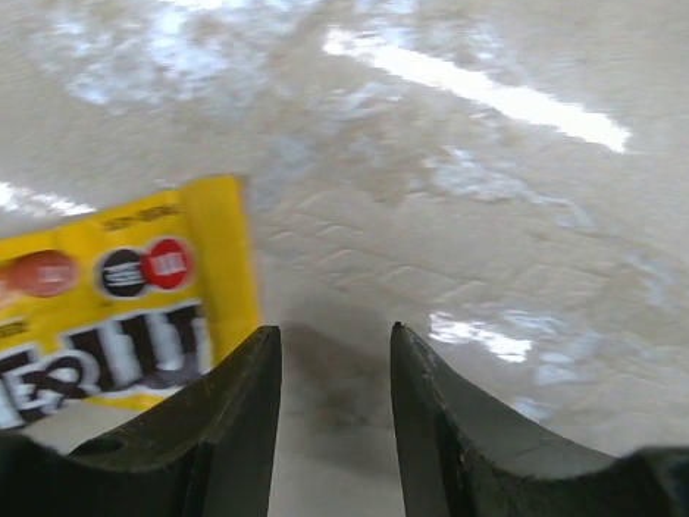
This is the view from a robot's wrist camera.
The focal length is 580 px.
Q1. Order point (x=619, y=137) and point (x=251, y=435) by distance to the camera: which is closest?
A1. Point (x=251, y=435).

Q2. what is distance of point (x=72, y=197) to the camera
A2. 15.0 centimetres.

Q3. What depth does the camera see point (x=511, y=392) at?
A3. 16.4 centimetres.

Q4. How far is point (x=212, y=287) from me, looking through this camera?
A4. 14.5 centimetres.

